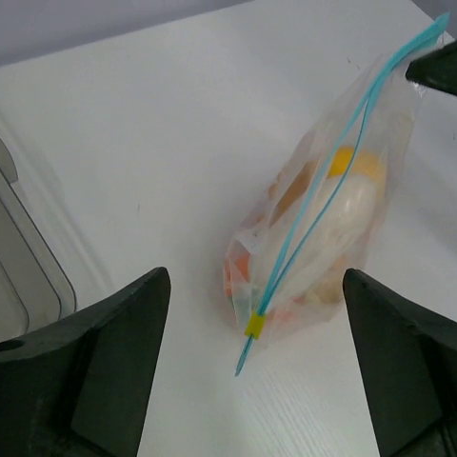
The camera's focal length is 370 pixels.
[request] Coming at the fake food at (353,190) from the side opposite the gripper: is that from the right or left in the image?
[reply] Right.
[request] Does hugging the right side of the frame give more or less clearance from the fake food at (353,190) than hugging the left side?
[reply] Less.
